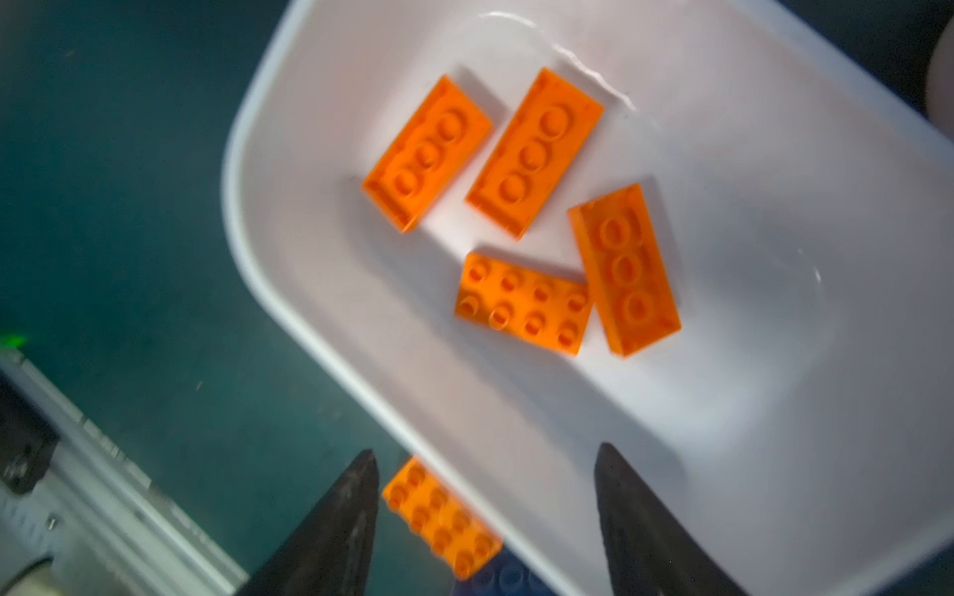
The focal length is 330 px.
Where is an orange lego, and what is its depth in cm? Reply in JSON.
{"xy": [445, 131], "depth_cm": 15.6}
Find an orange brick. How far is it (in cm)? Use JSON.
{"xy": [554, 118], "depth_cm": 14.5}
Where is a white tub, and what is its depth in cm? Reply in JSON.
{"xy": [780, 416], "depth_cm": 14.4}
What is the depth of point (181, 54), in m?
0.19
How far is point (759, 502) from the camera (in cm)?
13.0
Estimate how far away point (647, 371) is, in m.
0.16
